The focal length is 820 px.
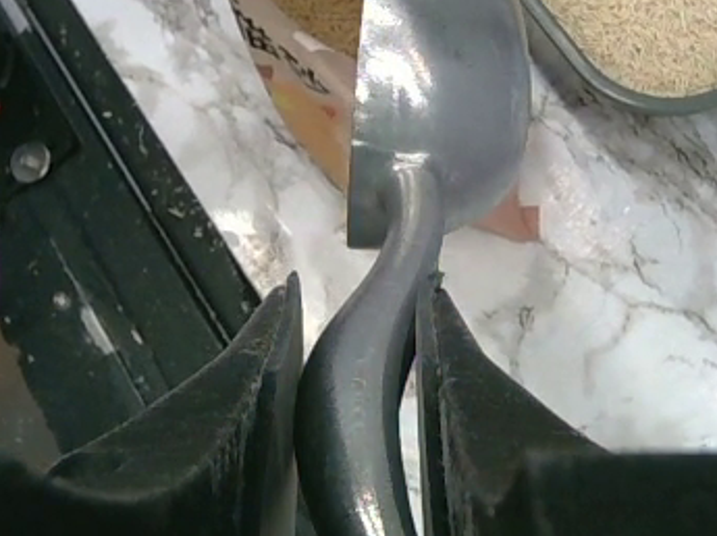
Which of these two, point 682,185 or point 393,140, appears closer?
point 393,140

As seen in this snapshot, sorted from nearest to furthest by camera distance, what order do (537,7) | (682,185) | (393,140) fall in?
(393,140) < (537,7) < (682,185)

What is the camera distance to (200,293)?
1.740ft

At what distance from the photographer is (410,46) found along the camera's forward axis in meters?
0.167

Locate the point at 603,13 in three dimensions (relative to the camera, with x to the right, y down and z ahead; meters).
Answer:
(0.147, -0.152, 0.470)

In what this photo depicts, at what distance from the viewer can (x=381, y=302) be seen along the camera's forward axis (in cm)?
13.7

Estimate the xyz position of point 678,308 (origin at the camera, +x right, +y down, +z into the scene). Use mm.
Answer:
(177, 22, 446)

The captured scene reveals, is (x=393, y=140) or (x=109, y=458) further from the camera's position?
(x=393, y=140)

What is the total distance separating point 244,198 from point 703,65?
0.291 meters

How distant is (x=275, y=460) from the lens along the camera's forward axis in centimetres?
11.0

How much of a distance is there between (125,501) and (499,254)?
1.430ft

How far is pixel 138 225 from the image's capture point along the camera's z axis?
54.6cm

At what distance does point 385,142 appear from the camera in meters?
0.168

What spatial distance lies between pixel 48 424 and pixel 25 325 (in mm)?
68

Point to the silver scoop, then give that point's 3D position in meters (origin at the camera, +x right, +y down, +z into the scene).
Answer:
(445, 75), at (0.018, -0.041, 0.169)

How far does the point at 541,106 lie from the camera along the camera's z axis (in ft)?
1.584

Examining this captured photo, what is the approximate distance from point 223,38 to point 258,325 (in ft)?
1.521

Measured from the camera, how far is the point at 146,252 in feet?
1.778
